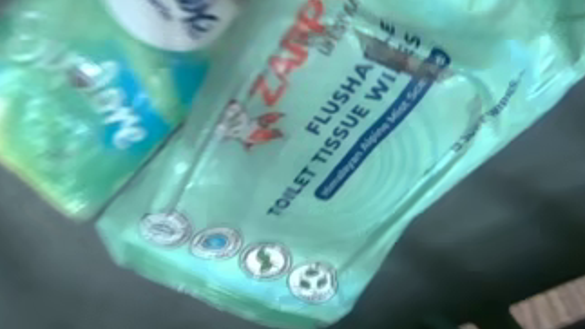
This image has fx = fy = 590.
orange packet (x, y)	Not found
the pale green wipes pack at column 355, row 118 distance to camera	14 centimeters
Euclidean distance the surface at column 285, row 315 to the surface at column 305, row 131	6 centimeters
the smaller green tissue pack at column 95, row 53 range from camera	14 centimeters
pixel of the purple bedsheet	Not in this picture
